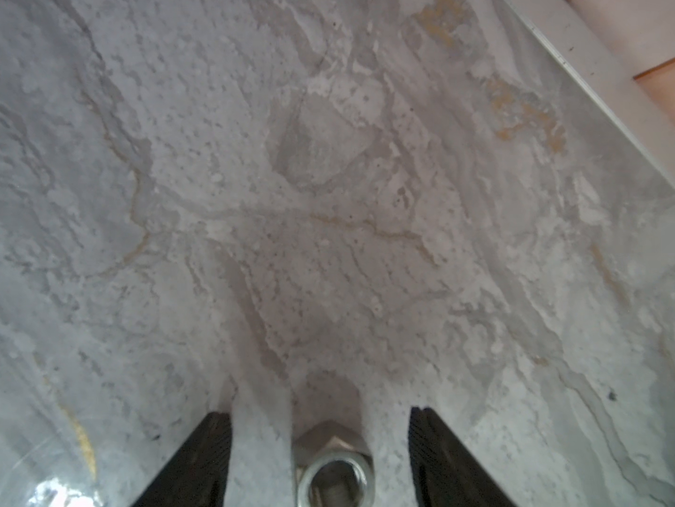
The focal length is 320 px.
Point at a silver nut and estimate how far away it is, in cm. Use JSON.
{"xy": [333, 459], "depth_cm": 9.2}
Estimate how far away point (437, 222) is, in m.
0.11
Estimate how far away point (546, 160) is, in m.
0.12
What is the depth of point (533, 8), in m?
0.12
